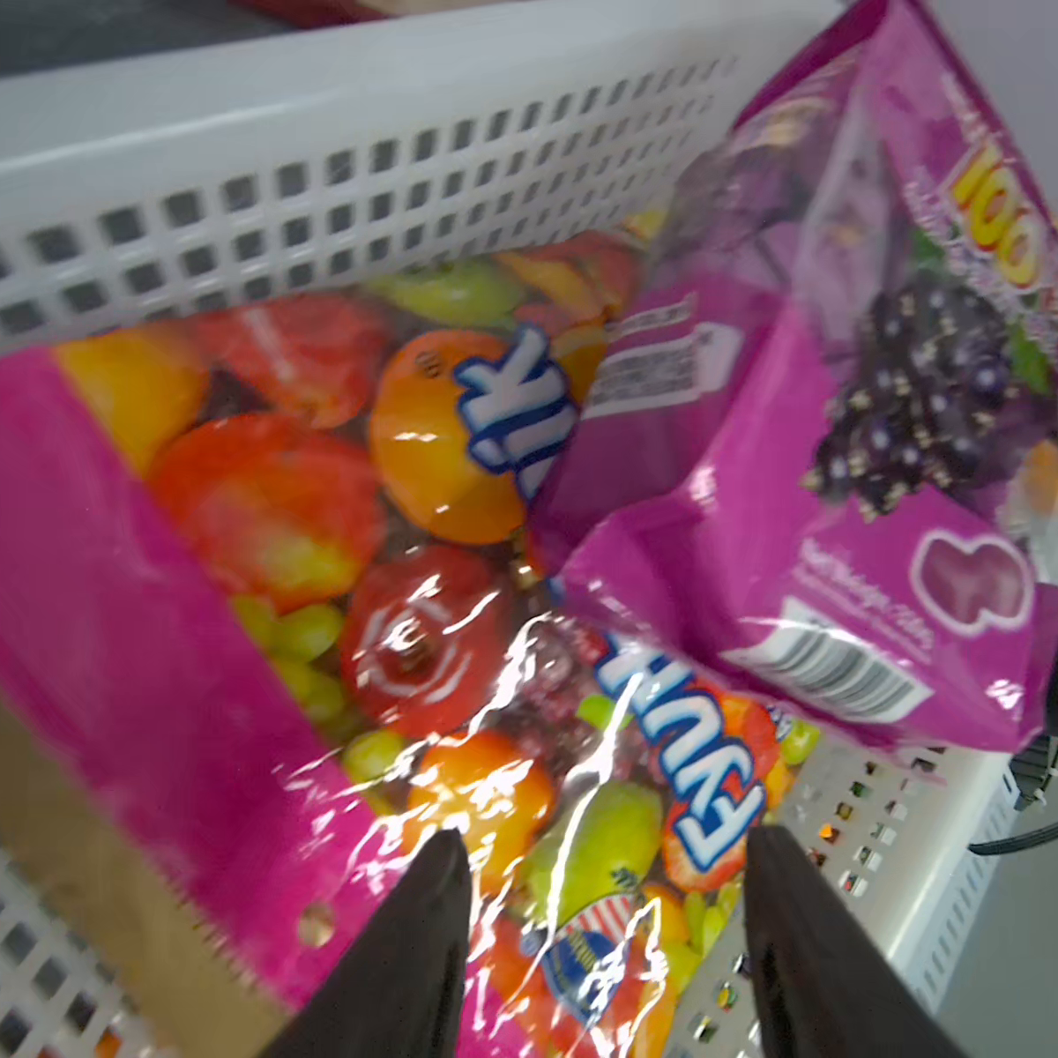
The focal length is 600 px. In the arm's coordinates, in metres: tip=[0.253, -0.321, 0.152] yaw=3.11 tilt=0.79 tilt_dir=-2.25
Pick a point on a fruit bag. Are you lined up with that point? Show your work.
Fruit bag: pixel (860, 339)
Spot straight below the gripper: (475, 773)
Gap right in the image ≈ 0.057 m
Gap up in the image ≈ 0.090 m
Image right, in the arm's axes = (cos(yaw), sin(yaw)) = (cos(3.11), sin(3.11)) = (-1.000, 0.032)
Image up, in the arm's axes = (-sin(yaw), cos(yaw)) = (-0.032, -1.000)
Move = gap right · image right + gap up · image up = 0.057 · (-1.000, 0.032) + 0.090 · (-0.032, -1.000) = (-0.060, -0.088) m
Goal = tip + move = (0.253, -0.321) + (-0.060, -0.088) = (0.193, -0.409) m
Length of the move = √((-0.060)² + (-0.088)²) = 0.107 m
Lined up (within 0.02 m)? 0.107 ≥ 0.02, so no
